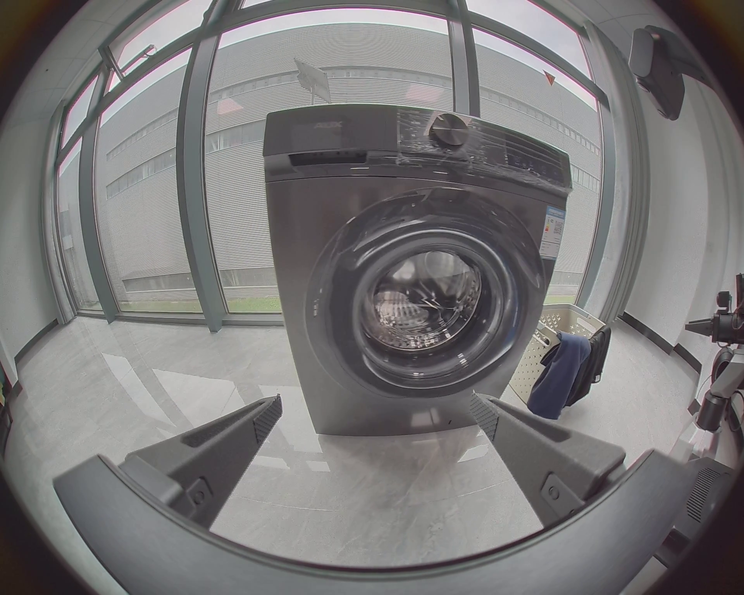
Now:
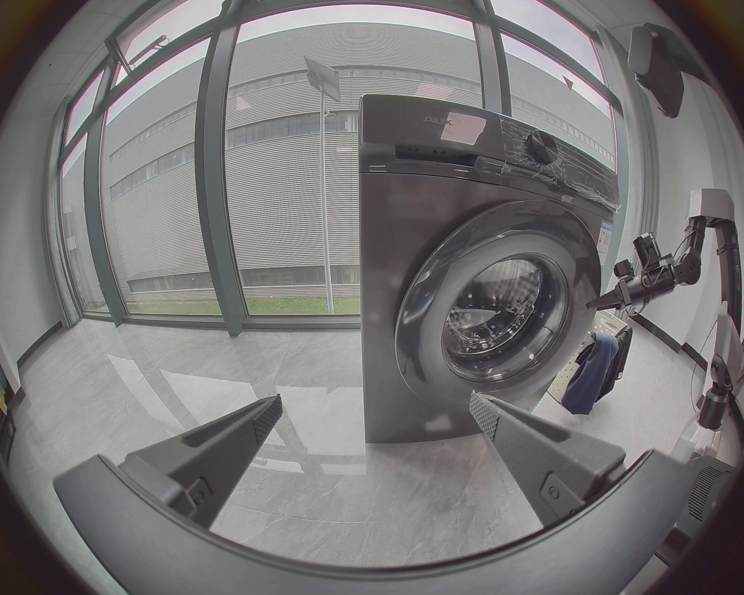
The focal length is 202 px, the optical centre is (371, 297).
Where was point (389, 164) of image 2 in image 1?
[286, 172]
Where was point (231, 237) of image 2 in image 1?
[211, 238]
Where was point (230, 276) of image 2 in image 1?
[210, 276]
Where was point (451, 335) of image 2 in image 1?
[379, 330]
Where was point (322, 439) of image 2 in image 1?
[278, 427]
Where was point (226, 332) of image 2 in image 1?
[207, 328]
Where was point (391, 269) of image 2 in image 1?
[300, 268]
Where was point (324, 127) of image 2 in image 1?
hidden
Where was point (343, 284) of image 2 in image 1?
hidden
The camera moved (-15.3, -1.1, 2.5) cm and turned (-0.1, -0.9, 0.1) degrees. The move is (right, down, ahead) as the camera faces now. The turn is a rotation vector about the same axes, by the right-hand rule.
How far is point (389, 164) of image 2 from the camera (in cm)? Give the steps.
Match in image 1: (286, 172)
Lens distortion: too large to triangulate
Depth: about 24.8 cm
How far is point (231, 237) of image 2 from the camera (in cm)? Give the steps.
Match in image 1: (211, 238)
Lens distortion: too large to triangulate
Depth: about 98.0 cm
